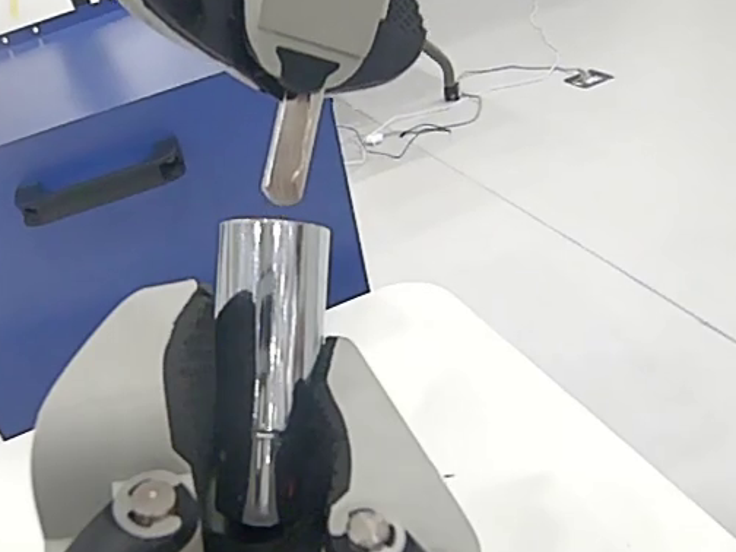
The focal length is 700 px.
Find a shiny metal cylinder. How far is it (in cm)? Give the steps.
Location: (276, 265)
Opposite edges: (256, 525), (275, 217)
Size in the image = sqrt((275 - 256)^2 + (525 - 217)^2) = 309 px
Actual size: about 5.3 cm
Depth = focal length * actual size / size in the image = 700 * 5.3 / 309 = 12.0 cm
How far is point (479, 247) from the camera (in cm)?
181.5
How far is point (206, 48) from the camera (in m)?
0.11
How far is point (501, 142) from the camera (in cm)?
223.4
